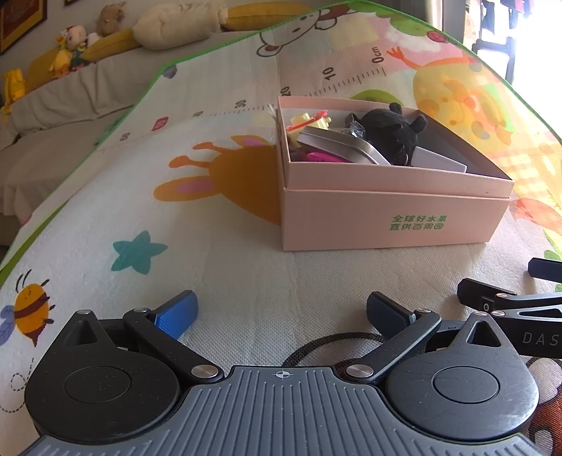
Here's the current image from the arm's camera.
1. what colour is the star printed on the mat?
the star is teal.
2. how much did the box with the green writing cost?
i can't tell what the box cost from a photo.
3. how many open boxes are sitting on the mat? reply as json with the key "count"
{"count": 1}
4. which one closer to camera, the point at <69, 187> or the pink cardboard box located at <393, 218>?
pink cardboard box located at <393, 218>
